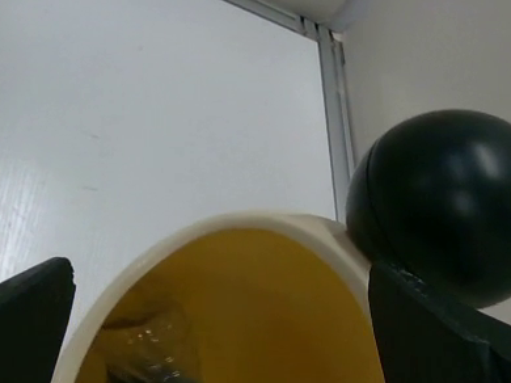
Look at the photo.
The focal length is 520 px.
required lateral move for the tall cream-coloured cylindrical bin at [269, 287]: right
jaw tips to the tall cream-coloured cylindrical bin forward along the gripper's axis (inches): 1.3
